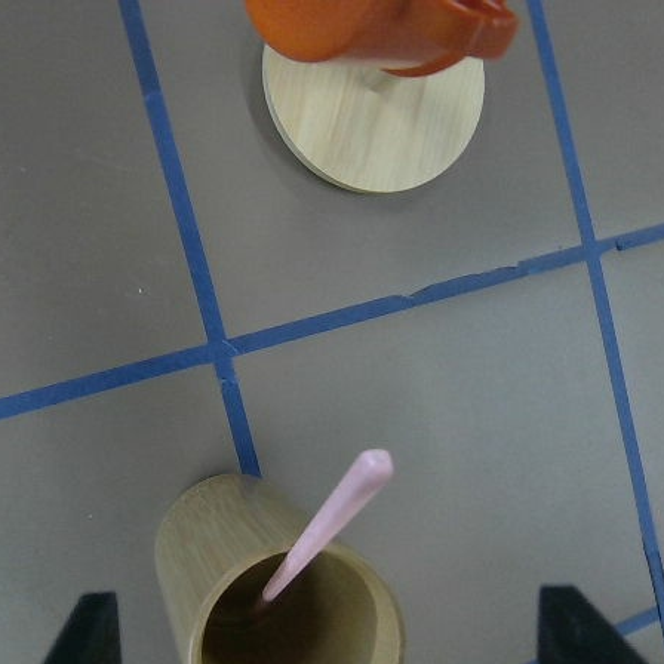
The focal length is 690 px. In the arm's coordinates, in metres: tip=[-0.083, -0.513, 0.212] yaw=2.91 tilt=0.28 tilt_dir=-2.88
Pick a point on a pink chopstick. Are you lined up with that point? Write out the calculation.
Pink chopstick: pixel (328, 535)
Where the gripper would land: (216, 496)
Gap right in the image ≈ 0.016 m
Gap up in the image ≈ 0.006 m, ignoring height (the point only appears below the landing spot because of the viewpoint)
Image right, in the arm's axes = (cos(yaw), sin(yaw)) = (cos(2.91), sin(2.91)) = (-0.973, 0.230)
Image up, in the arm's axes = (-sin(yaw), cos(yaw)) = (-0.230, -0.973)
Move = gap right × image right + gap up × image up = 0.016 × (-0.973, 0.230) + 0.006 × (-0.230, -0.973) = (-0.017, -0.002) m
Goal = tip + move = (-0.083, -0.513) + (-0.017, -0.002) = (-0.100, -0.515) m
Length of the move = √((-0.017)² + (-0.002)²) = 0.017 m
Lined up (within 0.02 m)? 0.017 < 0.02, so yes
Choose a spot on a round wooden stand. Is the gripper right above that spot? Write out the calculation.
Round wooden stand: pixel (377, 132)
Where the gripper would land: (216, 496)
Gap right in the image ≈ 0.095 m
Gap up in the image ≈ 0.186 m
Image right, in the arm's axes = (cos(yaw), sin(yaw)) = (cos(2.91), sin(2.91)) = (-0.973, 0.230)
Image up, in the arm's axes = (-sin(yaw), cos(yaw)) = (-0.230, -0.973)
Move = gap right × image right + gap up × image up = 0.095 × (-0.973, 0.230) + 0.186 × (-0.230, -0.973) = (-0.135, -0.159) m
Goal = tip + move = (-0.083, -0.513) + (-0.135, -0.159) = (-0.218, -0.672) m
Length of the move = √((-0.135)² + (-0.159)²) = 0.209 m
Lined up (within 0.02 m)? 0.209 ≥ 0.02, so no
